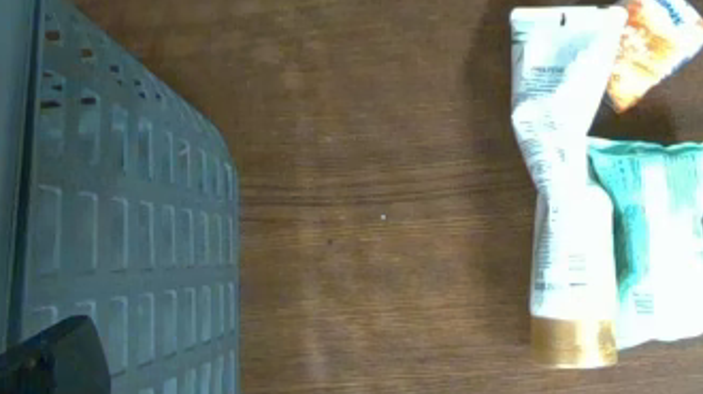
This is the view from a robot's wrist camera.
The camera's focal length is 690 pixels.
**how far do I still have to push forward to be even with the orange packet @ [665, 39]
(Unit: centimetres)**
32.3cm

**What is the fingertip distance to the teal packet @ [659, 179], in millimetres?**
310mm

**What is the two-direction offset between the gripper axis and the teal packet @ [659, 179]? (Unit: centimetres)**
right: 11.5cm, down: 13.2cm

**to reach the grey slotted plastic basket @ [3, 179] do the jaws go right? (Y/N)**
N

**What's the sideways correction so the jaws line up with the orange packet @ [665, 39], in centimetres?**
right: 12.9cm

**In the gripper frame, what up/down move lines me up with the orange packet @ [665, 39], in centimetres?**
down: 7.5cm

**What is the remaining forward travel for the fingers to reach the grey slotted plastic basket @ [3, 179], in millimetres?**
69mm

